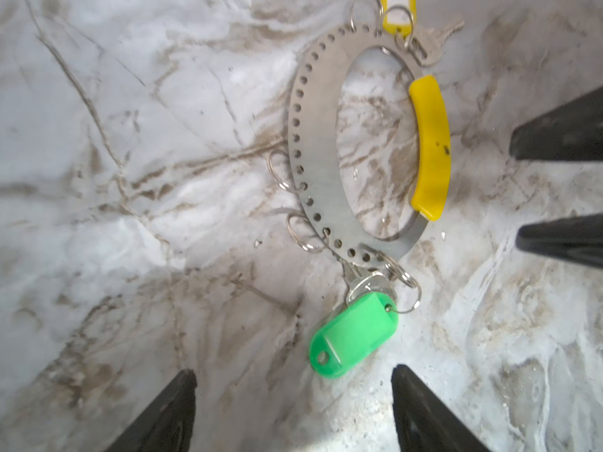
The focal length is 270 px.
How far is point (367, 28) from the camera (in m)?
0.164
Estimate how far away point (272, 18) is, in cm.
15.3
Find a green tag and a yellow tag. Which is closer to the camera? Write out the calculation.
Green tag: at (364, 325), depth ≈ 12.7 cm
Yellow tag: at (396, 23), depth ≈ 16.8 cm
Depths: 12.7 < 16.8
Closer: green tag
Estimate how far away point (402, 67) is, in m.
0.164
